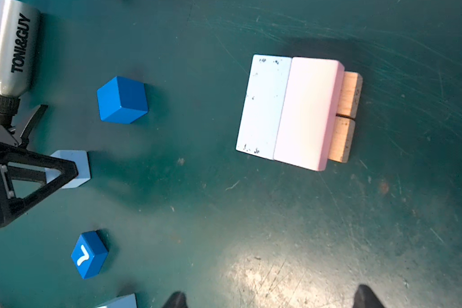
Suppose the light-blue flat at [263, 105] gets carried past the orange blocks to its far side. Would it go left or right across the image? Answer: Right.
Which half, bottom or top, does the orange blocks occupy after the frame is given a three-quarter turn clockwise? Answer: Top.
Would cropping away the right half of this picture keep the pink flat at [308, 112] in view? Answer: No.
